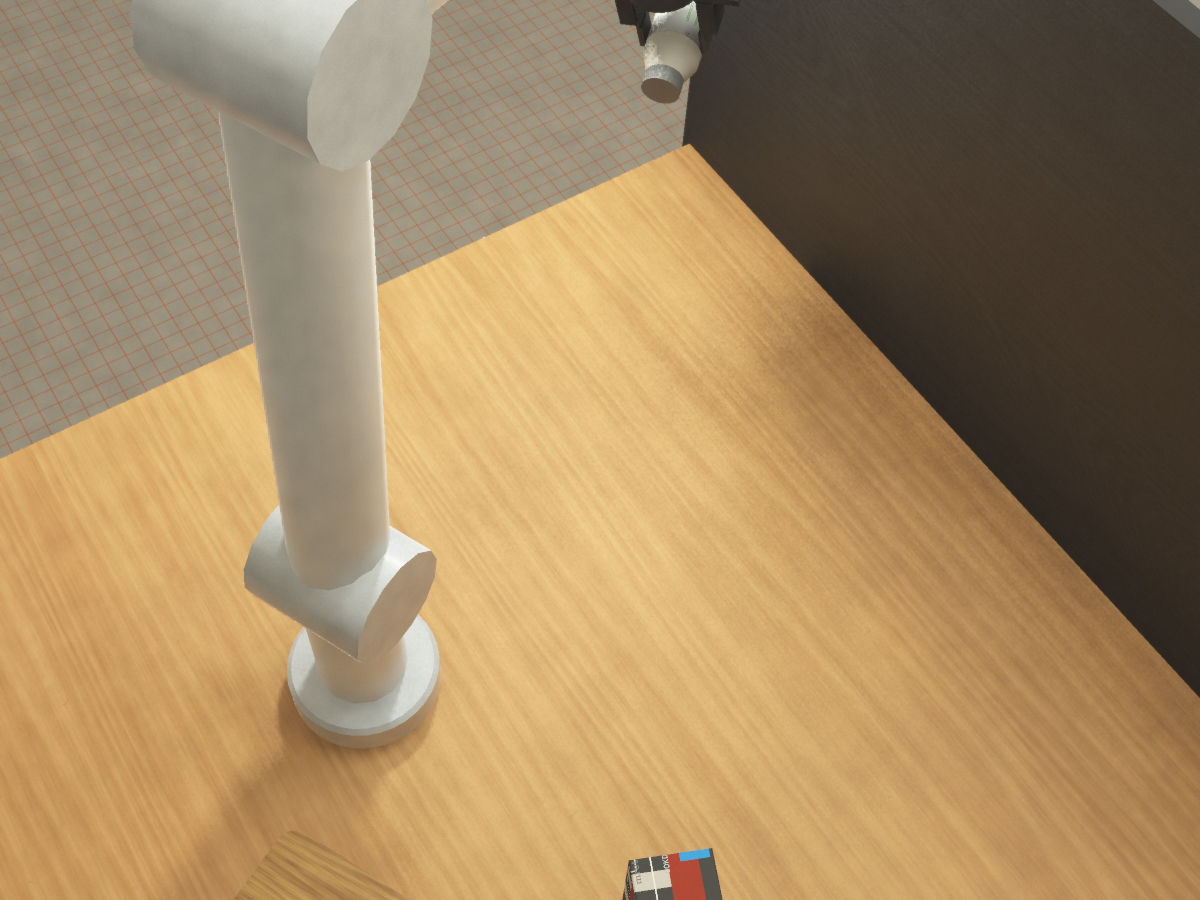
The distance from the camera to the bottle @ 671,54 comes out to 1091 millimetres.
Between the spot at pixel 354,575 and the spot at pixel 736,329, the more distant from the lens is the spot at pixel 736,329.
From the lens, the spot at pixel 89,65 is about 2789 millimetres away.
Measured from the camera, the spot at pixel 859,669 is 1222 millimetres away.
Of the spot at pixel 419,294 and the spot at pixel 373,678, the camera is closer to the spot at pixel 373,678.
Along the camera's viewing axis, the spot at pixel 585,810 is 1148 millimetres out.
